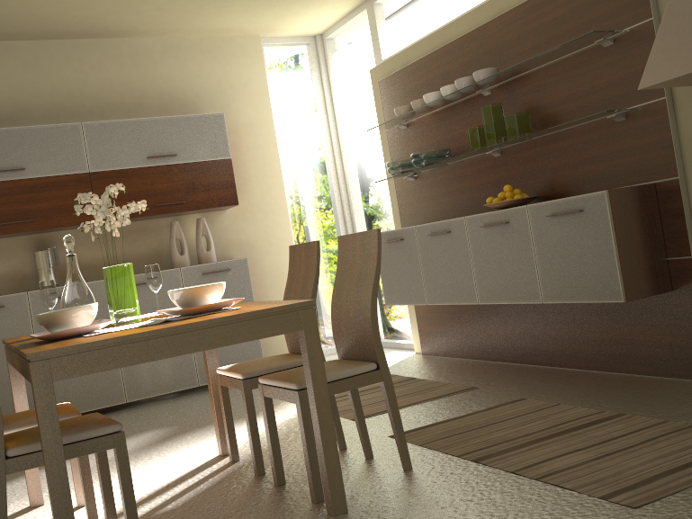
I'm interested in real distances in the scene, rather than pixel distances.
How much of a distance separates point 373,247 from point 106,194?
1185mm

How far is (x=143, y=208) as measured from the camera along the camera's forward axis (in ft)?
11.1

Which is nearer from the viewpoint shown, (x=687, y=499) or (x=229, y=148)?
(x=687, y=499)

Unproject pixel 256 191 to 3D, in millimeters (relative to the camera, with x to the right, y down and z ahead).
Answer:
(-801, -609, 7089)

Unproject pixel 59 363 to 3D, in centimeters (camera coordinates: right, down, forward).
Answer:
(-91, 33, 253)

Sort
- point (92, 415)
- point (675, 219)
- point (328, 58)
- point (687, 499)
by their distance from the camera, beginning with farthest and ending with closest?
1. point (328, 58)
2. point (675, 219)
3. point (92, 415)
4. point (687, 499)

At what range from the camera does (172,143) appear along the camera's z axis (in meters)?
6.43

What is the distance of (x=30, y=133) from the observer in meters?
5.96

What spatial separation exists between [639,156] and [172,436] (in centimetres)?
312

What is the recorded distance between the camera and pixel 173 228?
654cm

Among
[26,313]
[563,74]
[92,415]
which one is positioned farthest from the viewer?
[26,313]

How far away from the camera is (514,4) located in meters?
4.94

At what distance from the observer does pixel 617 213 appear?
4.01 metres

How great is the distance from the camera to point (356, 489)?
10.5ft

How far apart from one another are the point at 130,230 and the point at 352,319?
367 cm

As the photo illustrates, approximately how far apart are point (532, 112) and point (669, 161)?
1059mm

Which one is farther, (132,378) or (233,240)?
(233,240)

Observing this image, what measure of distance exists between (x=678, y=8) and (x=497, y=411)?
209 cm

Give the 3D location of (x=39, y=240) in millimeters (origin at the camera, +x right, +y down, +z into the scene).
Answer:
(-2415, -149, 6264)

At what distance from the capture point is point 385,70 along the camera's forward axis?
6.41m

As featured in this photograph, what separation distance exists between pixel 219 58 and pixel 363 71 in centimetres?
128

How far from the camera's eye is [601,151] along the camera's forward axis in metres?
4.43
